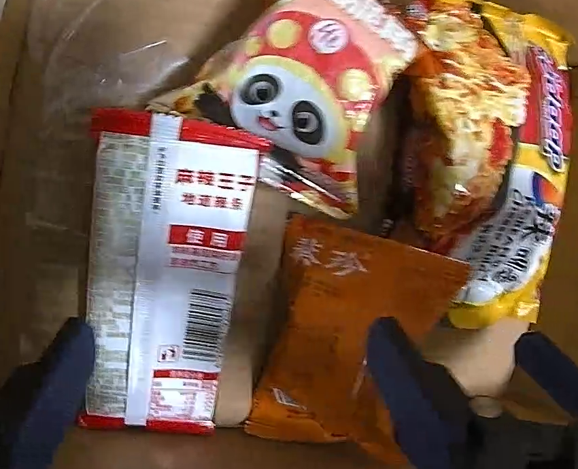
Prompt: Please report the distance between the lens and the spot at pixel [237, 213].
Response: about 145 mm

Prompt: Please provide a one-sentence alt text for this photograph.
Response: Four colourful packets lie on a brown surface, with the dark fingers of a gripper visible at the lower edges.

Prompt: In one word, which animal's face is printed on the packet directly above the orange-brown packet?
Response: Panda

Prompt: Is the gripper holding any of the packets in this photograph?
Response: The gripper does not appear to be holding anything, although one of its dark fingers overlaps a packet in the view.

